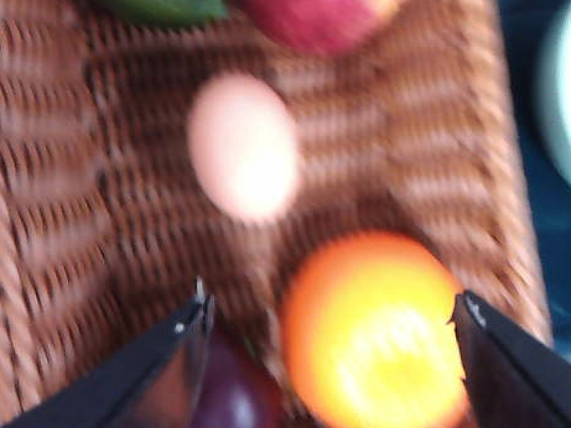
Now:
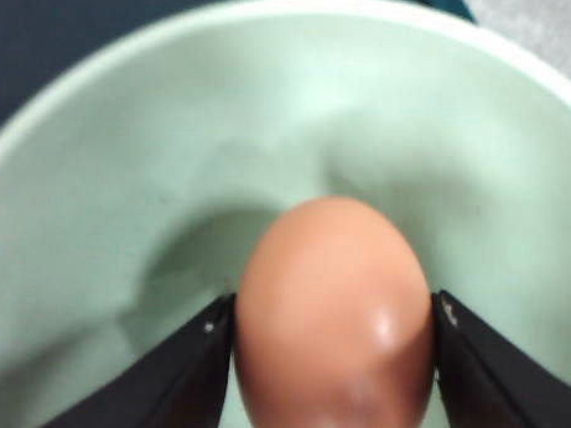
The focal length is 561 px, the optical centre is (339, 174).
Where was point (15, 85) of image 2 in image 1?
out of view
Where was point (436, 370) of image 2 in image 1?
on the gripper
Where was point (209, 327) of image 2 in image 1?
on the gripper
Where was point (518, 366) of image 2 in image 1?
on the gripper
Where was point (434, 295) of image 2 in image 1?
on the gripper
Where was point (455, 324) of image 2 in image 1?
on the gripper
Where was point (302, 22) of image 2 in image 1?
out of view
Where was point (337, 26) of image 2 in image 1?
out of view
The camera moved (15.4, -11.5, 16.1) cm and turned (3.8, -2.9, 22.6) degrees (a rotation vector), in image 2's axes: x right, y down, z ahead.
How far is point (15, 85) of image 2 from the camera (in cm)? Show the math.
In image 1: out of view, so can't triangulate
Depth ~ 14.7 cm
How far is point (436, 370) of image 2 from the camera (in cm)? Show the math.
In image 1: it moves with the camera, so can't triangulate
Depth ~ 11.9 cm
